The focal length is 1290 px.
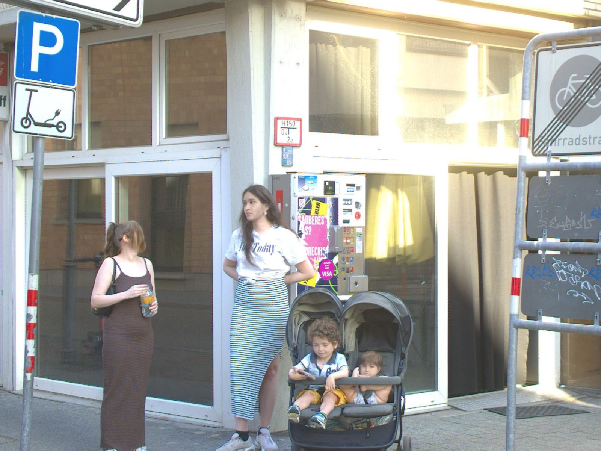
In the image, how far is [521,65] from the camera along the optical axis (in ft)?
37.9

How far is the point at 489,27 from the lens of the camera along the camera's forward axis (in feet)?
33.3

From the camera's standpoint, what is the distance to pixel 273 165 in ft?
29.5

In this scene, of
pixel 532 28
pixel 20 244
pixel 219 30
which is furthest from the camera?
pixel 20 244

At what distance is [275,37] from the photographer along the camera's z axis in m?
8.94

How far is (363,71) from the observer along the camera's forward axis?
26.3 metres

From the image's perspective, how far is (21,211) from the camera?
11.4 metres

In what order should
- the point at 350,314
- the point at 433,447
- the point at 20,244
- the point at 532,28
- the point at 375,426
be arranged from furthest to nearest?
the point at 20,244
the point at 532,28
the point at 433,447
the point at 350,314
the point at 375,426

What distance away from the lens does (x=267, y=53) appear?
29.3ft

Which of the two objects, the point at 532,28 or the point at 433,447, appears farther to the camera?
the point at 532,28

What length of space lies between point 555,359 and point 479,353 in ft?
3.28

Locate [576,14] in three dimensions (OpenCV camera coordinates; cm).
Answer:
(227, -172, 1055)

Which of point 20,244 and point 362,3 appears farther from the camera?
point 20,244

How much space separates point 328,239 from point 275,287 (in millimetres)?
639

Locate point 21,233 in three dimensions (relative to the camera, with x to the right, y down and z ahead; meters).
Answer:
(-2.45, 0.07, 11.35)

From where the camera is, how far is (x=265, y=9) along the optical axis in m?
8.94

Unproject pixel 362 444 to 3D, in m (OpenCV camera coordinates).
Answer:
(0.36, 1.25, 7.41)

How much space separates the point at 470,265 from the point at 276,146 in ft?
8.29

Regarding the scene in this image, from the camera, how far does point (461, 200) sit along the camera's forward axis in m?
10.6

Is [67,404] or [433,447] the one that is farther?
[67,404]

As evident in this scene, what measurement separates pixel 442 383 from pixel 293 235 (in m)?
2.42

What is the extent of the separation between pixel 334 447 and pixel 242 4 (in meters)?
3.25

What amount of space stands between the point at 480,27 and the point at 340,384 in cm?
378
